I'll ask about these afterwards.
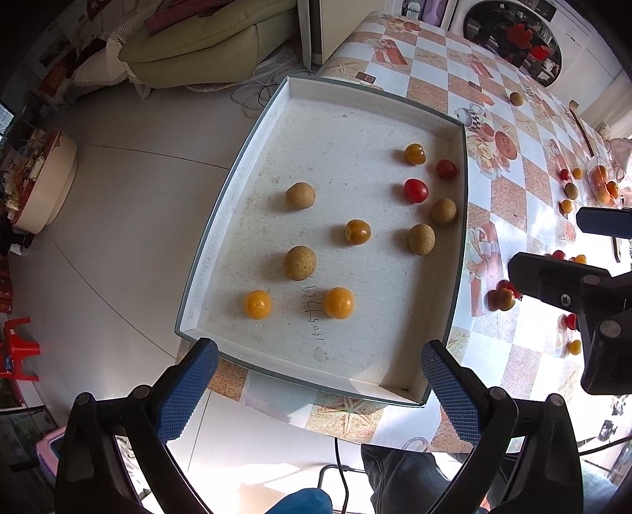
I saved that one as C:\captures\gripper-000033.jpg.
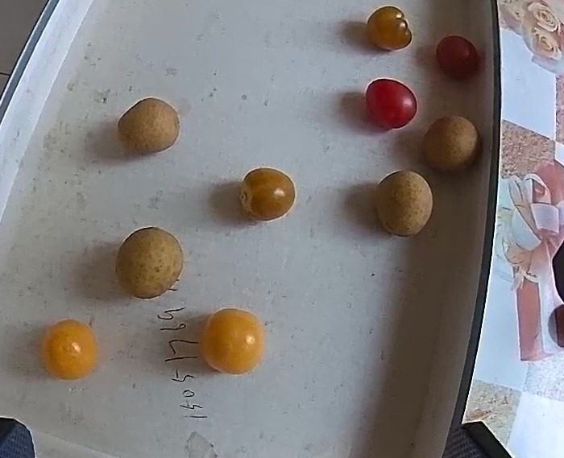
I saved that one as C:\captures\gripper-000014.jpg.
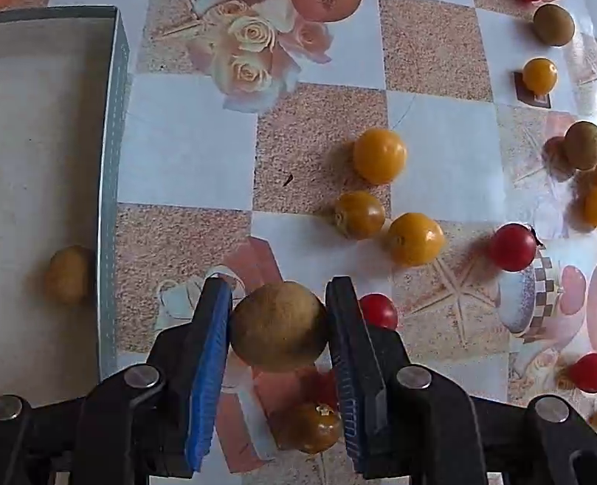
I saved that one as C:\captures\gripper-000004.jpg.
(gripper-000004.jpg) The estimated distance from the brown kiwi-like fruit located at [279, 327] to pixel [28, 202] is 14.4 centimetres.
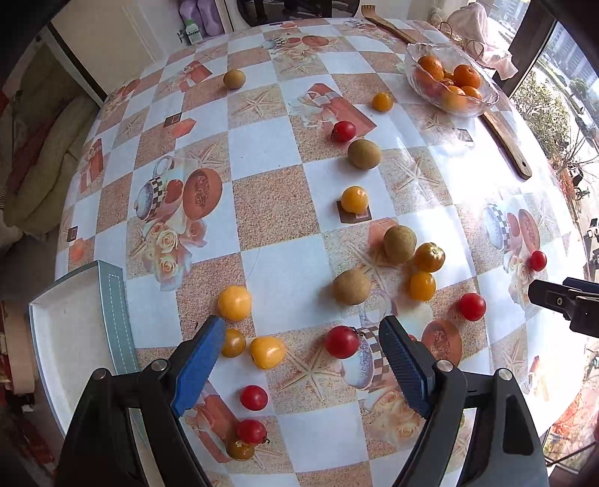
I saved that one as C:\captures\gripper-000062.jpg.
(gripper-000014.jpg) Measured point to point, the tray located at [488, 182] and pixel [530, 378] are 9.5 centimetres apart.
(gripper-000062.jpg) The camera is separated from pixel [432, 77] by 15.6 centimetres.
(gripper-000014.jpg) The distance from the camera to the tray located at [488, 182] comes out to 19.9 centimetres.
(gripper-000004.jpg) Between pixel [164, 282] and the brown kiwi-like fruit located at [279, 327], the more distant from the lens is pixel [164, 282].
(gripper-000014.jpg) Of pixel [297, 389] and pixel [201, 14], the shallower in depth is pixel [297, 389].
